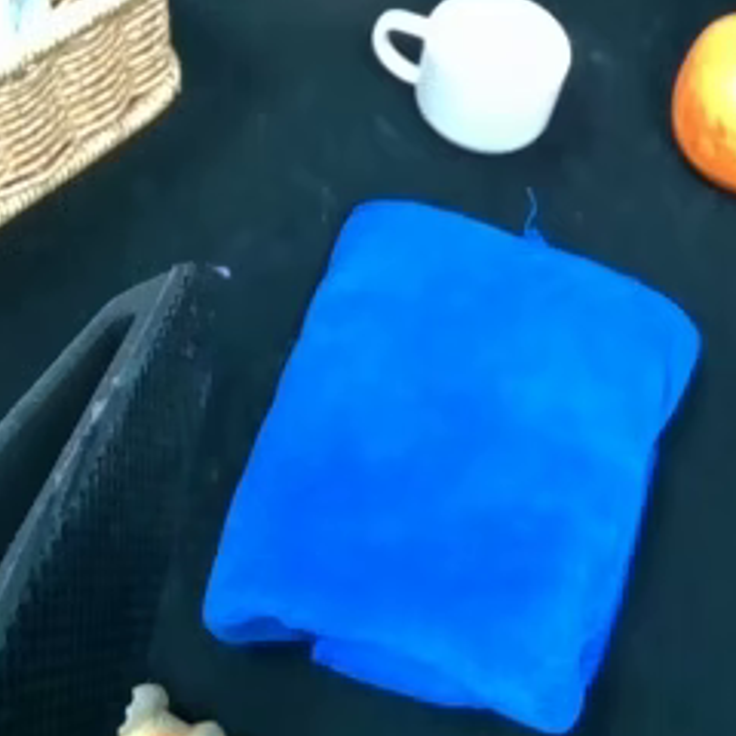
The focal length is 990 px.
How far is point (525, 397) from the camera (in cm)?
30.3
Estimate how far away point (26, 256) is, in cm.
32.9
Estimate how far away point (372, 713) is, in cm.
27.8
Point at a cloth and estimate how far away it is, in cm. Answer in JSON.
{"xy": [449, 461], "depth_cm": 28.8}
